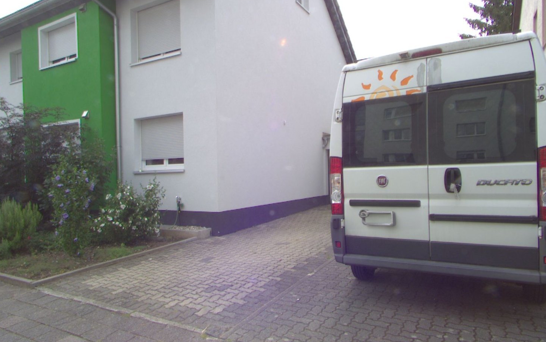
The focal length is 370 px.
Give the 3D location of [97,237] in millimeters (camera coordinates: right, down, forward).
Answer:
(-3633, 1310, 7412)

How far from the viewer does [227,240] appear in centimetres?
750

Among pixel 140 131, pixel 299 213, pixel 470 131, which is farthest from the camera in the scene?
pixel 299 213

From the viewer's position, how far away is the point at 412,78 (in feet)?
12.1

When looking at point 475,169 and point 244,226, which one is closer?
point 475,169

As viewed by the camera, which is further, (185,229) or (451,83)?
(185,229)

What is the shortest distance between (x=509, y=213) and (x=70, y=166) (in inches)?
291

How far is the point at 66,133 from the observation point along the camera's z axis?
832 cm

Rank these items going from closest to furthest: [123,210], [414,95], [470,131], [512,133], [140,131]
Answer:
[512,133]
[470,131]
[414,95]
[123,210]
[140,131]

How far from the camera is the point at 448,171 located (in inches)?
136

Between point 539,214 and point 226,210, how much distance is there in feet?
19.8

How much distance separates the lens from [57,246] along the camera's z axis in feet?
22.2

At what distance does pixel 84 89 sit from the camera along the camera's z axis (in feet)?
30.8

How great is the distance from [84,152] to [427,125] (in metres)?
7.12

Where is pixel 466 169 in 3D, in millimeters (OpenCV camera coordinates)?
(1751, -12, 3397)

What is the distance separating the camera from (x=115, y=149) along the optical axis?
777 cm

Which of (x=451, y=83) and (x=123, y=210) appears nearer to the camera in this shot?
(x=451, y=83)

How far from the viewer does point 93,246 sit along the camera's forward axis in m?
7.00

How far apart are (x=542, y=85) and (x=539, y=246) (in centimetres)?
130

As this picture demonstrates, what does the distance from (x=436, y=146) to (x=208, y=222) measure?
560 cm

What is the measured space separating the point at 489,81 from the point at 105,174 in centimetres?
841

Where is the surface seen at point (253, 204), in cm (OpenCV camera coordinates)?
(-50, 81, 929)

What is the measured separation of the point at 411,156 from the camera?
11.9 feet
